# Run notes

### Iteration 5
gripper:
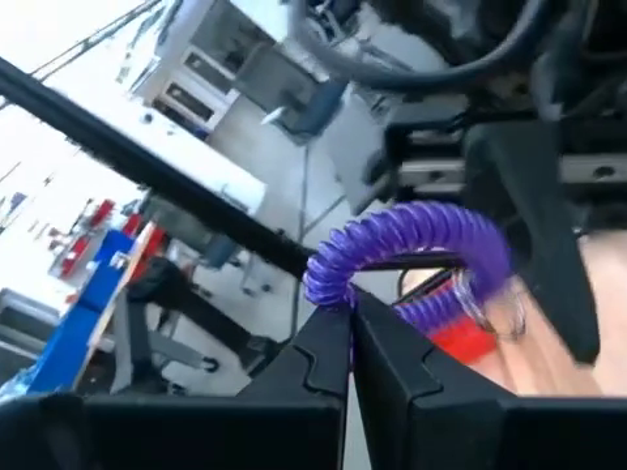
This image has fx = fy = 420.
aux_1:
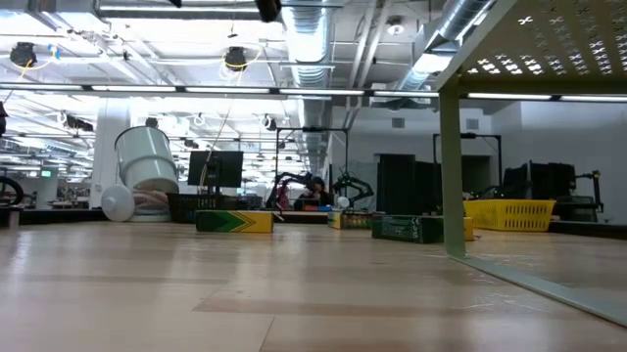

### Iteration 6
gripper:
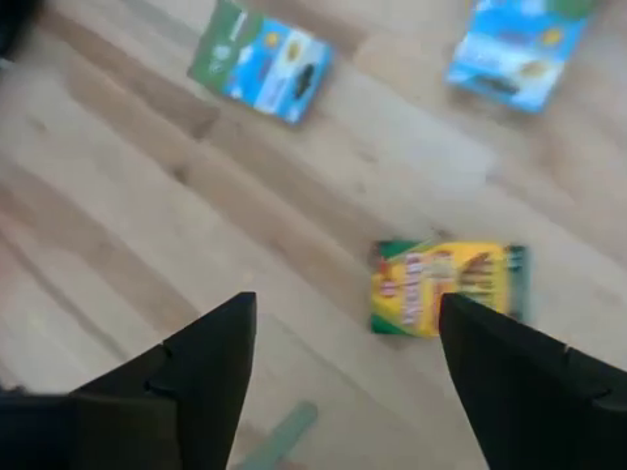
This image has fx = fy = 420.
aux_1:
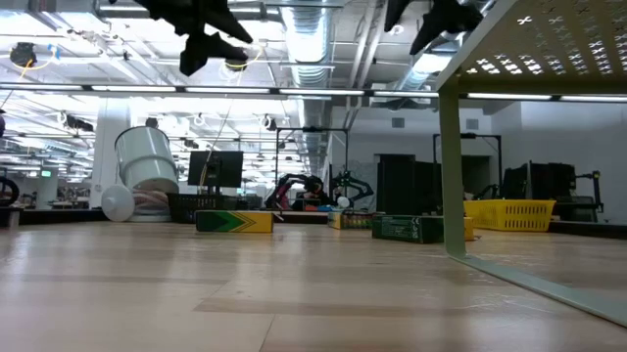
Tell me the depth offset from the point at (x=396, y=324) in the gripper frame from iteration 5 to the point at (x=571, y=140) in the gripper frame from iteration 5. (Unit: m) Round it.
0.08
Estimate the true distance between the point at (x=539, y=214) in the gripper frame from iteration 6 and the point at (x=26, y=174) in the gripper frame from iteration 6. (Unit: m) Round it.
0.52
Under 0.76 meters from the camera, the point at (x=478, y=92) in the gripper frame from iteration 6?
Yes
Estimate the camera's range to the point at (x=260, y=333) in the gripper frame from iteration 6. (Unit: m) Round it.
0.39
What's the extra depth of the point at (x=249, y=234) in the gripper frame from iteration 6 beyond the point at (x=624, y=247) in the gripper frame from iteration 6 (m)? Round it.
0.09
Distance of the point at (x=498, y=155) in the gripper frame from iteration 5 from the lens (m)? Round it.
0.15
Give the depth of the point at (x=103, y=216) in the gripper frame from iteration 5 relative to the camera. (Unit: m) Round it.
4.76
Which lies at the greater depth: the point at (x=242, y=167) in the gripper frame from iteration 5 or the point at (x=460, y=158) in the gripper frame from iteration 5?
point at (x=242, y=167) in the gripper frame from iteration 5
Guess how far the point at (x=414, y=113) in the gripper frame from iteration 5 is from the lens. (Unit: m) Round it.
0.17
